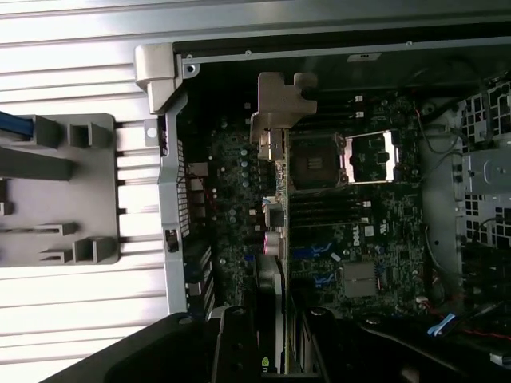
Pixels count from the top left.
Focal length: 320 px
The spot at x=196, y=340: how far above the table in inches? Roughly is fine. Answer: 13
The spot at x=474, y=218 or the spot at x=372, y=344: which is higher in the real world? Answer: spot at x=372, y=344
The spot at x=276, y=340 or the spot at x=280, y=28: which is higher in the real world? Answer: spot at x=276, y=340
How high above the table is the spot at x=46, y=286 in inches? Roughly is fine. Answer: 0
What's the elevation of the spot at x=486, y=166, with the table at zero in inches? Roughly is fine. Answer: 4
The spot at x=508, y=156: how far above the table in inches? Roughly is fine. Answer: 4
